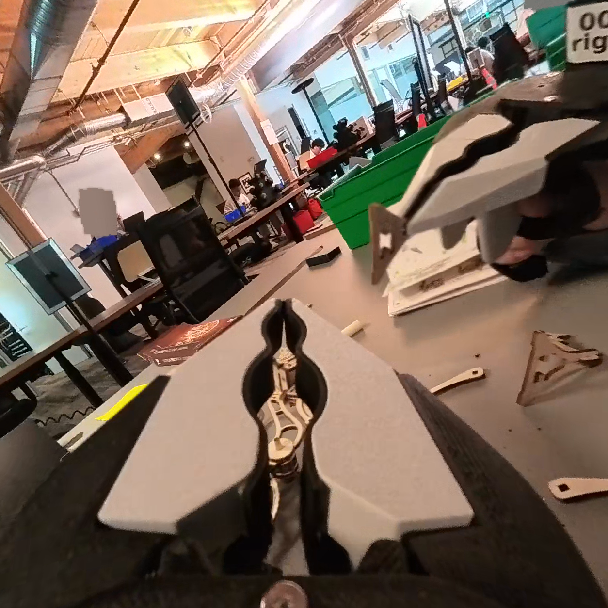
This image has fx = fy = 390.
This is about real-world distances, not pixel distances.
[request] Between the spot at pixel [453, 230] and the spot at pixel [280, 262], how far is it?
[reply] The actual distance between the spot at pixel [280, 262] and the spot at pixel [453, 230] is close to 0.661 m.
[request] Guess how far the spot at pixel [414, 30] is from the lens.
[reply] The estimated depth of the spot at pixel [414, 30] from the camera is 5.435 m.
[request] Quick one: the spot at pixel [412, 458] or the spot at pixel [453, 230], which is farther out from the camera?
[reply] When the spot at pixel [453, 230] and the spot at pixel [412, 458] are compared by camera distance, the farther is the spot at pixel [453, 230].
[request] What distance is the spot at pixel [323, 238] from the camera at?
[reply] The spot at pixel [323, 238] sits 0.872 m from the camera.
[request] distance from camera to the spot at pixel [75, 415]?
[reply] The spot at pixel [75, 415] sits 2.910 m from the camera.
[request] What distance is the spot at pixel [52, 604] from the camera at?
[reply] The camera is separated from the spot at pixel [52, 604] by 0.048 m.
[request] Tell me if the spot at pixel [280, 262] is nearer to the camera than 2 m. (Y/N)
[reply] Y
